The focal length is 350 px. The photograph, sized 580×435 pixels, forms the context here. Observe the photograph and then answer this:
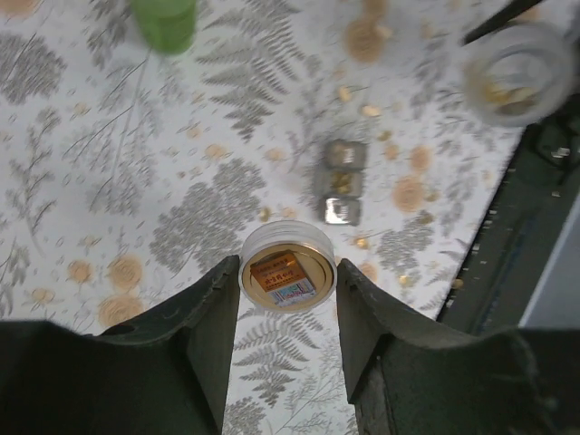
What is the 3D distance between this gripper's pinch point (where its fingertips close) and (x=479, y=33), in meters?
0.191

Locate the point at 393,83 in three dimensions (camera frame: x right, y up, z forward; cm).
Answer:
(11.2, 14.9, 38.4)

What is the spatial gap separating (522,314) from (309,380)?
303 millimetres

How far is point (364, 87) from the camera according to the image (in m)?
0.375

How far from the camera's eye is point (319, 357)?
0.397 meters

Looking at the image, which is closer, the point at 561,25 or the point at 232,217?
the point at 232,217

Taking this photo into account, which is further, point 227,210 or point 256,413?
point 256,413

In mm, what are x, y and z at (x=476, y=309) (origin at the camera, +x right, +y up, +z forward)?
(236, -113, 447)

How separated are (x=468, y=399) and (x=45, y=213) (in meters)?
0.357

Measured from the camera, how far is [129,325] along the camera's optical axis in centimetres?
7.6

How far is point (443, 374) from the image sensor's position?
49mm

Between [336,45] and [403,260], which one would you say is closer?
[336,45]

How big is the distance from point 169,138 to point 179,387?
0.297m

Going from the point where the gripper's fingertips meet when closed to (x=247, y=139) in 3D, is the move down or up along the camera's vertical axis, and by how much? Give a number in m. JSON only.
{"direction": "up", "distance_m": 0.100}

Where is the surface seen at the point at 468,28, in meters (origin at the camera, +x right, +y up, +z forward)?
(0.204, 0.220, 0.401)

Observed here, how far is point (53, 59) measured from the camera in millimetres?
297

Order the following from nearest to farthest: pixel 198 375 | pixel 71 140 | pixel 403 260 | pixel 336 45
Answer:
pixel 198 375 < pixel 71 140 < pixel 336 45 < pixel 403 260

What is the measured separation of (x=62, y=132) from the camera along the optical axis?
30.5cm

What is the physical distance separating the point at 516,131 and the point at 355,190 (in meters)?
0.233

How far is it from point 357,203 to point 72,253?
0.901 feet

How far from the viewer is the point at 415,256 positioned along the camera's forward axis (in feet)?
1.366

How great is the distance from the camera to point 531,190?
0.449 meters

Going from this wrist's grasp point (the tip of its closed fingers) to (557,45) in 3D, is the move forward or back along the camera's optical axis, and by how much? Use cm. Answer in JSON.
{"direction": "forward", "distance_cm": 4.5}

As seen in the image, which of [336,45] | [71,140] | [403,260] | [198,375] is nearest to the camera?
[198,375]

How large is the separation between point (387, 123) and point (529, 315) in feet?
1.087

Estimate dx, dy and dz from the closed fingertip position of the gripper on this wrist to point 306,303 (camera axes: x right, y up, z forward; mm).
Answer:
(8, -16, 1)

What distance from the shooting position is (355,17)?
364 millimetres
